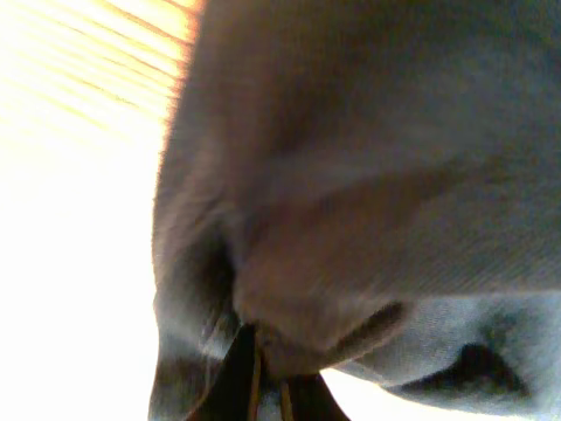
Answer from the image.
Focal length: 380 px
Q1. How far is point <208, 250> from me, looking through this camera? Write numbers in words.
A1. ten centimetres

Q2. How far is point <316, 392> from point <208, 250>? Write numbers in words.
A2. five centimetres

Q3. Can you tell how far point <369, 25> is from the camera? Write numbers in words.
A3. seven centimetres

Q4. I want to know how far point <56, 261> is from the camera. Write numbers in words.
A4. eleven centimetres

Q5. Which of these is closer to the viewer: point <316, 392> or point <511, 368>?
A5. point <316, 392>

